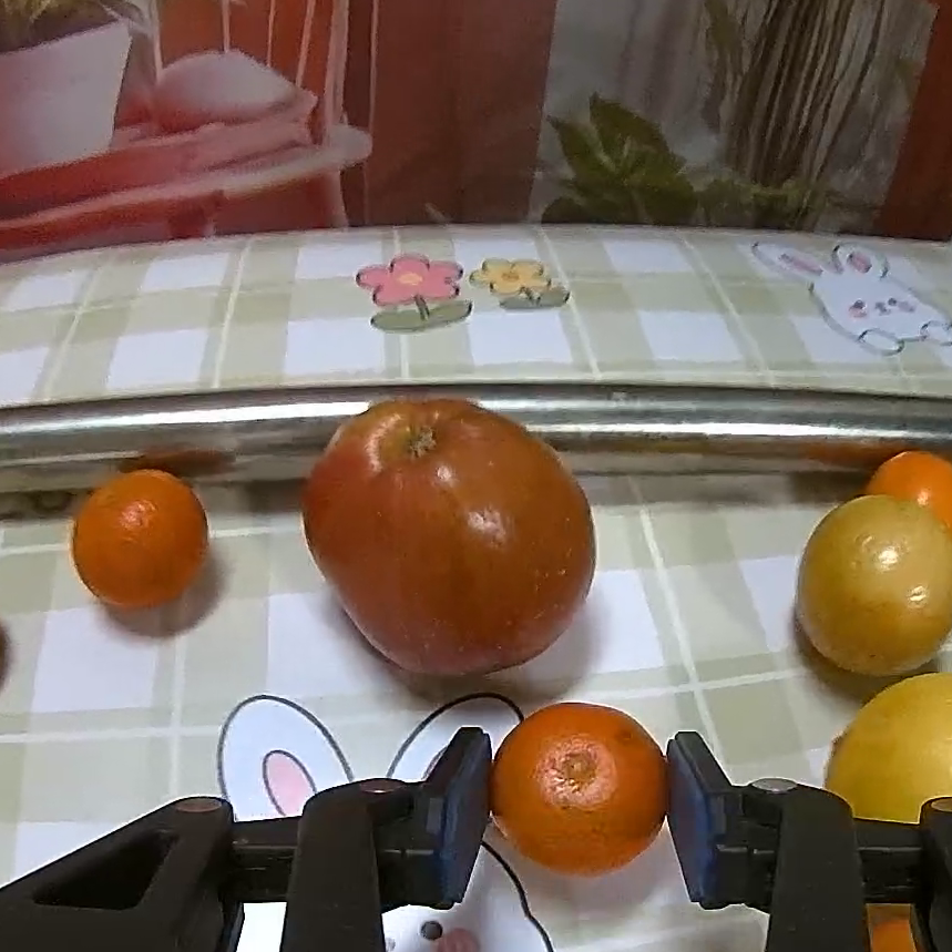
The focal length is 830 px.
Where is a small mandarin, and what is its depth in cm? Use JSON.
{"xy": [580, 790], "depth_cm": 14.1}
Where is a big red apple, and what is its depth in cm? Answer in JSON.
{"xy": [452, 535], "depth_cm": 16.8}
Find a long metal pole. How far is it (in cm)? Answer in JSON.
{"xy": [699, 425], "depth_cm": 23.2}
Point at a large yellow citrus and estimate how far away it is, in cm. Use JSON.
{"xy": [949, 763], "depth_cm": 14.6}
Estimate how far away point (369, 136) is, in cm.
46.4
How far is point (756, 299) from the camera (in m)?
0.325
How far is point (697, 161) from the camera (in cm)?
53.2
